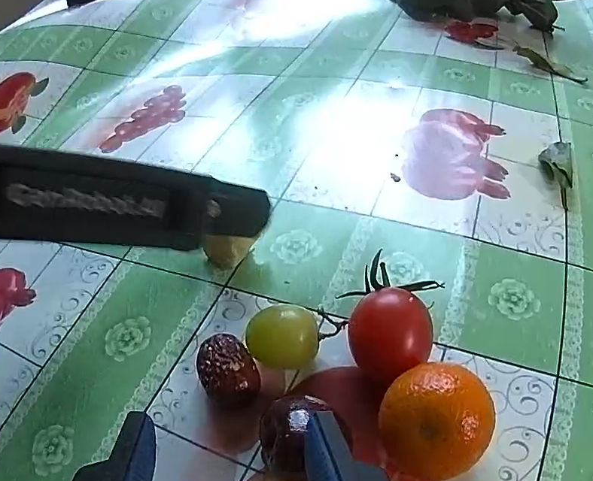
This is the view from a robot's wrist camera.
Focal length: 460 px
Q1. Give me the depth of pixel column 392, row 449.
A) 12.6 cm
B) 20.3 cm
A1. A) 12.6 cm

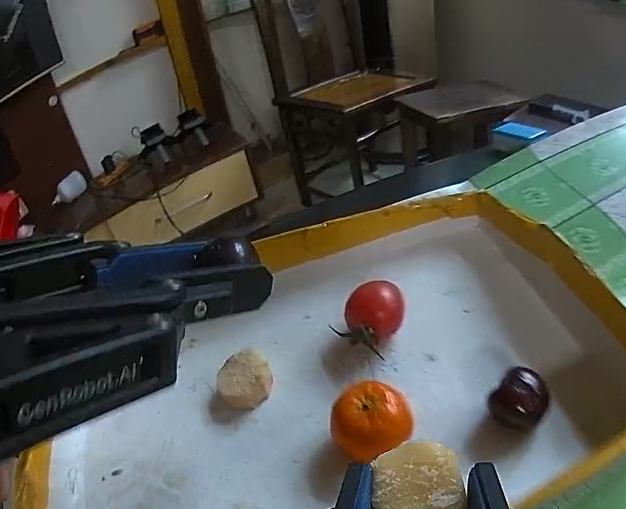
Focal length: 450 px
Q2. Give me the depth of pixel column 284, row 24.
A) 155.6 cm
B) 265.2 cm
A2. A) 155.6 cm

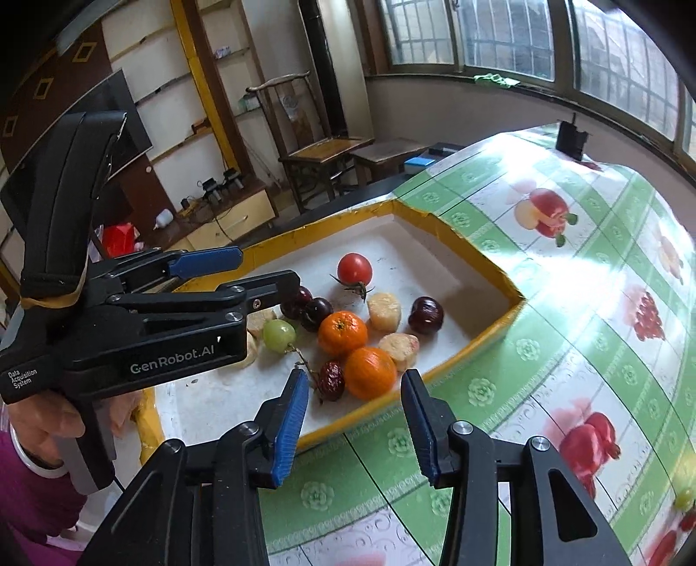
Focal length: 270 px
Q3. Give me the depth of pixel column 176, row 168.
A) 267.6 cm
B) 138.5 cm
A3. B) 138.5 cm

